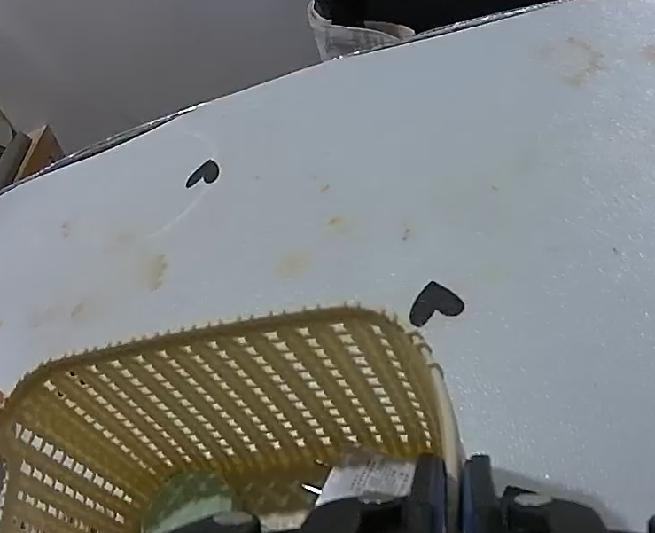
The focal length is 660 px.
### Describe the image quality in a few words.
Slightly soft and grainy

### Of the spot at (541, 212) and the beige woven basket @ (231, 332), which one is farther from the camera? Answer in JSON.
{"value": "spot at (541, 212)"}

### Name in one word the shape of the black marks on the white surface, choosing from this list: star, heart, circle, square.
Heart

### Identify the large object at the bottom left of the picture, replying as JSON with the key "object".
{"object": "basket"}

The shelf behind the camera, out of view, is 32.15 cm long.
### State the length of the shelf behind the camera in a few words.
32.15 cm

